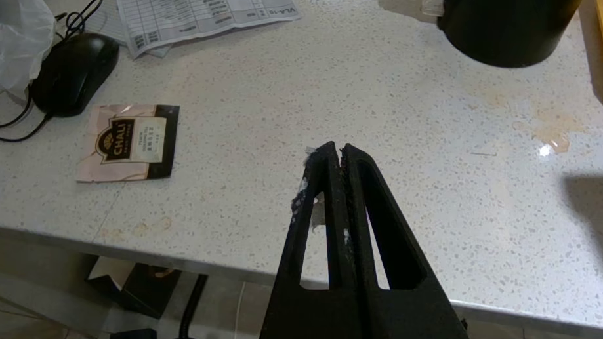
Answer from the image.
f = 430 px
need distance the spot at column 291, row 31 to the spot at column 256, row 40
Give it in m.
0.042
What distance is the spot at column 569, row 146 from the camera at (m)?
0.415
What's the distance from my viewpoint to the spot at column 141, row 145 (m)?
0.409
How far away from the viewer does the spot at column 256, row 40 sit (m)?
0.495
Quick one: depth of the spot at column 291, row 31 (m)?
0.502
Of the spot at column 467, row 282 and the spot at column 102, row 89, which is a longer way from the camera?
spot at column 102, row 89
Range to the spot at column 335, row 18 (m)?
0.515
